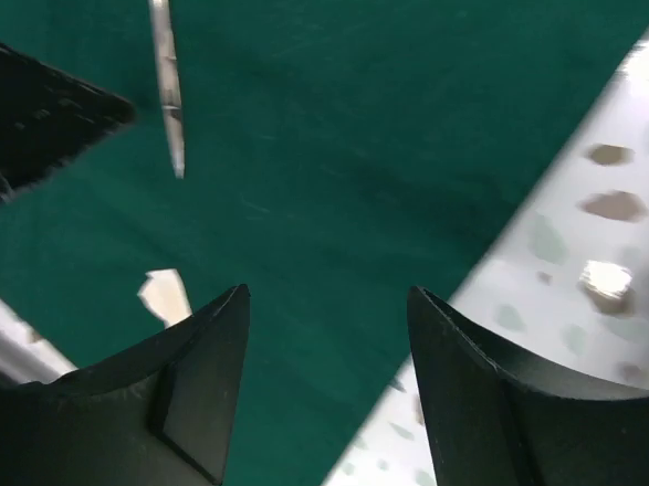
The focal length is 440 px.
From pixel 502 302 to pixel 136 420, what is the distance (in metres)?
0.173

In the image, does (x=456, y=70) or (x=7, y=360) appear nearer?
(x=456, y=70)

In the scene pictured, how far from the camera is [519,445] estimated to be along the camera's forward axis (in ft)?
0.203

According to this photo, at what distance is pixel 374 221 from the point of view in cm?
21.1

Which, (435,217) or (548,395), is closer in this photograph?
(548,395)

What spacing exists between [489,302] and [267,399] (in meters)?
0.160

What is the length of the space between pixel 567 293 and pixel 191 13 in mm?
225

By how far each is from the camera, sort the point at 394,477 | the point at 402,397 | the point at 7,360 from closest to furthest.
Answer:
the point at 402,397
the point at 394,477
the point at 7,360

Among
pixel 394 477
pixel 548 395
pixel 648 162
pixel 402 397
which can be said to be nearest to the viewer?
pixel 548 395

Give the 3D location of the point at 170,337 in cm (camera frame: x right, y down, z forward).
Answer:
(-3.5, 2.1, 9.9)

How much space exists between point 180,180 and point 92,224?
97 mm

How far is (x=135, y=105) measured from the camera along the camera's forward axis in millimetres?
257

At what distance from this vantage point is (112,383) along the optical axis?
0.069 meters

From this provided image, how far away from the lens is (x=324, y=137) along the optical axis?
0.209 meters

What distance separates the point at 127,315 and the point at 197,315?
0.784 feet

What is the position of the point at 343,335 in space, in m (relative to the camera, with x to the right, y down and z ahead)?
(0.010, 0.051, 0.240)

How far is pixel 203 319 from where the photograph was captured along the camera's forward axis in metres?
0.111

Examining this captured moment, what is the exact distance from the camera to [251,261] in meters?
0.253

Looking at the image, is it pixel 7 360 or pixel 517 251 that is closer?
pixel 517 251

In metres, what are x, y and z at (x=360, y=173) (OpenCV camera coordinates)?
(0.017, -0.033, 0.207)

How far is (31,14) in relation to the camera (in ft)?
0.894

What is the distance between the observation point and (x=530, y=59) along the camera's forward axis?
16.2 centimetres

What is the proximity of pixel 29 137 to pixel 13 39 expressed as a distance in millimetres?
150
